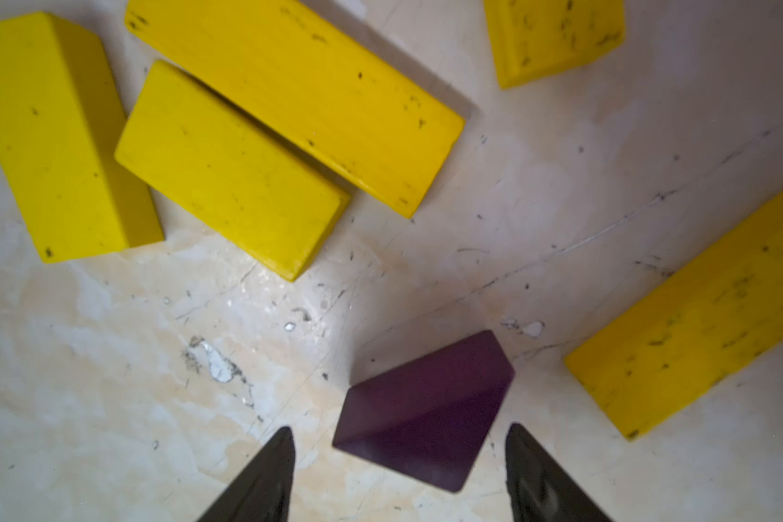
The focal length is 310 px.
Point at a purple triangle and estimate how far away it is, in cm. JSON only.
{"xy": [419, 414], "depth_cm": 9.1}
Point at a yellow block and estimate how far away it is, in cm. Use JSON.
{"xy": [34, 62], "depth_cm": 8.8}
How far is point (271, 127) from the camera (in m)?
0.091
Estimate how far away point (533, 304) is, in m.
0.113
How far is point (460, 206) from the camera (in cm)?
10.6
